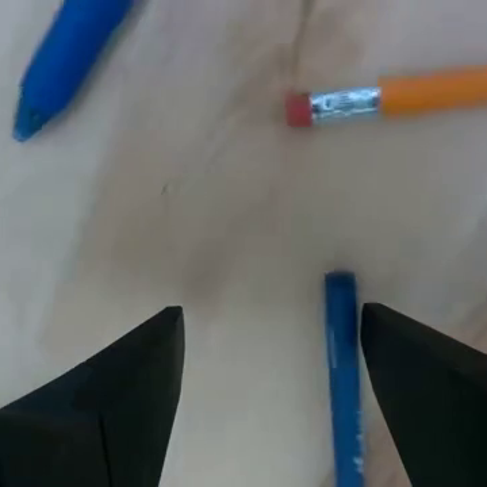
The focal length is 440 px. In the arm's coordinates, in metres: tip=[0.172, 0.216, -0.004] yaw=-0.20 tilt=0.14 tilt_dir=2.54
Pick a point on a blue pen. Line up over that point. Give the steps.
Blue pen: at (340, 365)
Spot straight below the gripper: (271, 316)
Gap right in the image ≈ 0.018 m
Gap up in the image ≈ -0.014 m
Image right, in the arm's axes = (cos(yaw), sin(yaw)) = (cos(-0.20), sin(-0.20)) = (0.980, -0.199)
Image up, in the arm's axes = (-sin(yaw), cos(yaw)) = (0.199, 0.980)
Move = gap right · image right + gap up · image up = 0.018 · (0.980, -0.199) + (-0.014) · (0.199, 0.980) = (0.015, -0.017) m
Goal = tip + move = (0.172, 0.216) + (0.015, -0.017) = (0.187, 0.199) m
Distance to move = √(0.015² + (-0.017)²) = 0.023 m
Lined up before the move (within 0.02 m)? 0.023 ≥ 0.02, so no
